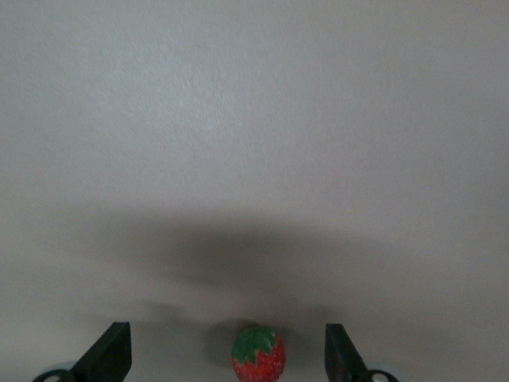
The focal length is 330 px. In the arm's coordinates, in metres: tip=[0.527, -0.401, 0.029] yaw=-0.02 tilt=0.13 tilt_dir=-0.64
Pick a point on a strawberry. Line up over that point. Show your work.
Strawberry: at (259, 355)
Going straight down, the gripper lands at: (226, 299)
Error right in the image ≈ 0.016 m
Error up in the image ≈ -0.022 m
Image right, in the arm's axes = (cos(yaw), sin(yaw)) = (cos(-0.02), sin(-0.02)) = (1.000, -0.020)
Image up, in the arm's axes = (-sin(yaw), cos(yaw)) = (0.020, 1.000)
Move = error right * image right + error up * image up = 0.016 * (1.000, -0.020) + (-0.022) * (0.020, 1.000) = (0.016, -0.022) m
New position = tip + move = (0.527, -0.401) + (0.016, -0.022) = (0.543, -0.423) m
Distance to move = sqrt(0.016^2 + (-0.022)^2) = 0.027 m
Lined up already (within 0.02 m)? 0.027 >= 0.02, so no
